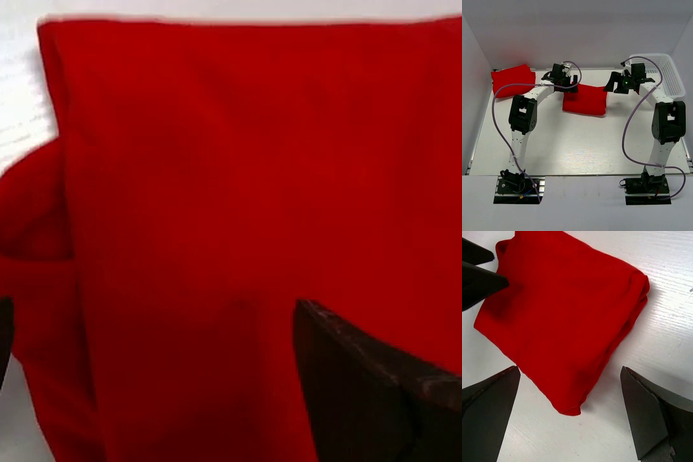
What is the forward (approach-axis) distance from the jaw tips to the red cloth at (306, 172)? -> About 0.056m.
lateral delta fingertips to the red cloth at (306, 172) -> Right 0.055m.
